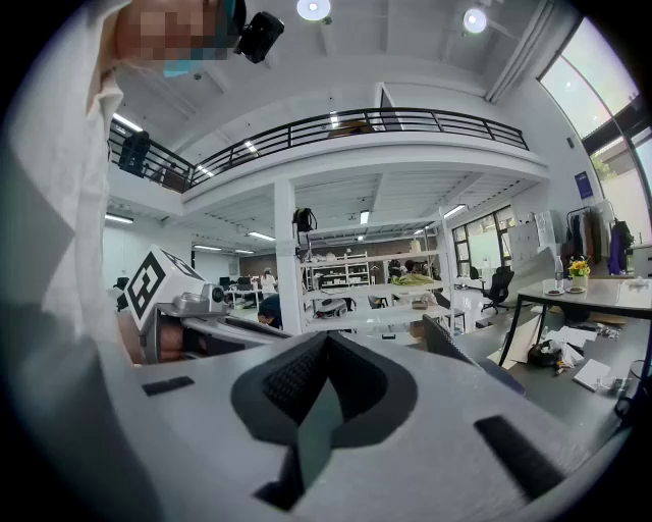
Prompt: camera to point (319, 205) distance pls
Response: 3.69 m

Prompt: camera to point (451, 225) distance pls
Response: 5.70 m

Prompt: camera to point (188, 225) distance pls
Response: 3.71 m

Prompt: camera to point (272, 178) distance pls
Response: 2.17 m

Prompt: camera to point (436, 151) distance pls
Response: 1.74 m

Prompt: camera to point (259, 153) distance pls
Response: 2.63 m

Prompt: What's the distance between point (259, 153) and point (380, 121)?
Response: 2.42 m

